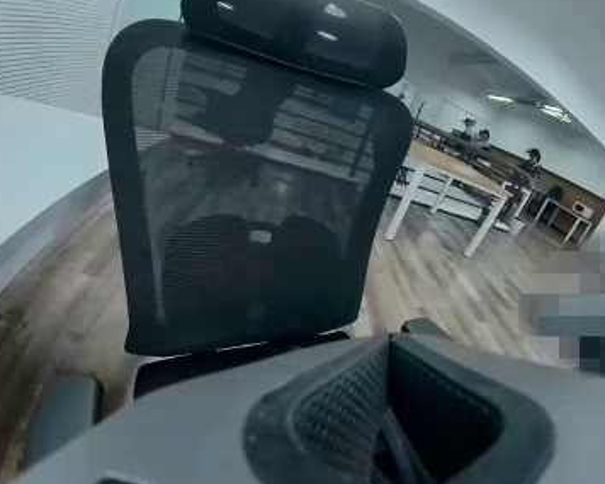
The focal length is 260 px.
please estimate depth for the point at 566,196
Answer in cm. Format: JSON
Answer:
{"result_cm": 355.9}
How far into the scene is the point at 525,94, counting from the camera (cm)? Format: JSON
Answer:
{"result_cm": 326.4}
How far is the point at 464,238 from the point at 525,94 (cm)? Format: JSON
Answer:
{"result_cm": 399.6}
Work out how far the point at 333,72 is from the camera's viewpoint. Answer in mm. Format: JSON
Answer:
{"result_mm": 363}
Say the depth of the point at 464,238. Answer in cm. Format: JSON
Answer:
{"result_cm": 240.3}
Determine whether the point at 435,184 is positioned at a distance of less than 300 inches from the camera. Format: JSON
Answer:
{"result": true}
